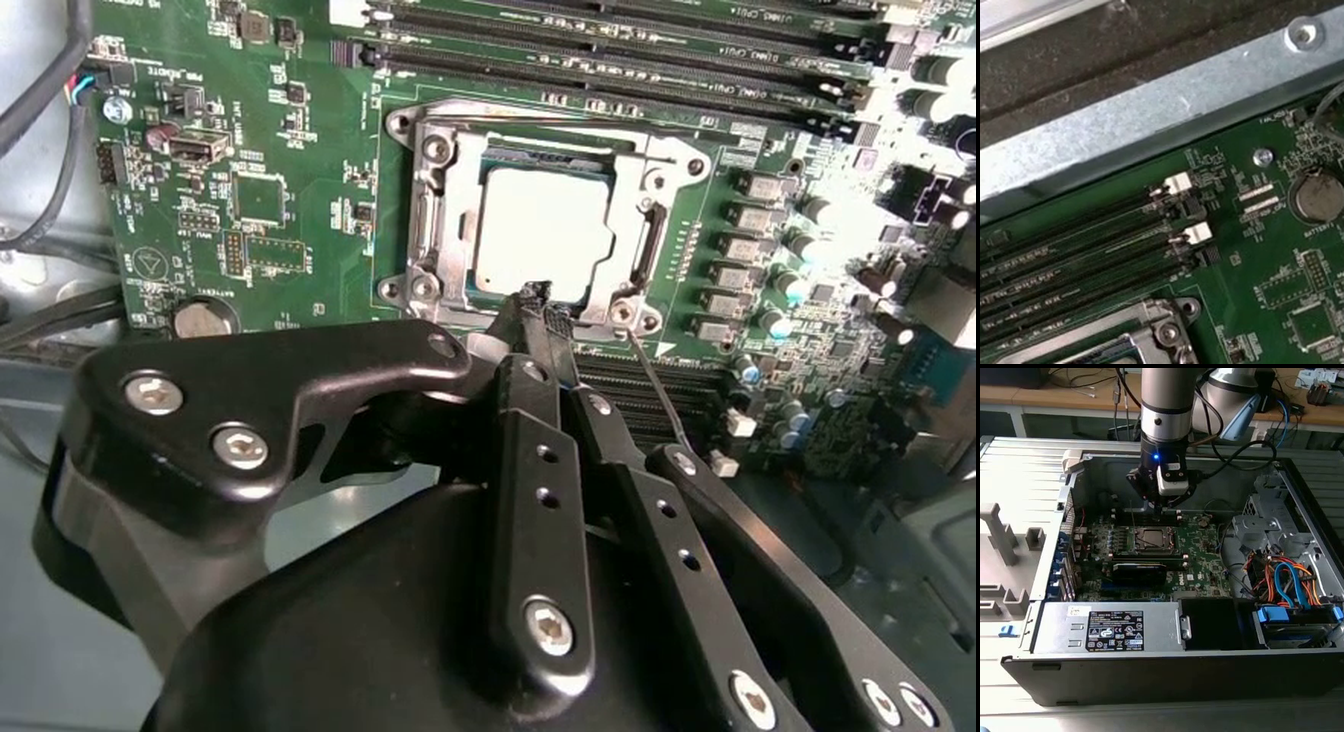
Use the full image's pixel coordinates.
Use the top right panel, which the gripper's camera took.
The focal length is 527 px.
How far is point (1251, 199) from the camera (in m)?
0.218
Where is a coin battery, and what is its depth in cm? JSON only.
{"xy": [1318, 197], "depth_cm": 21.2}
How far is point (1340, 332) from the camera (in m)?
0.217
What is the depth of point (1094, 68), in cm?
7.0
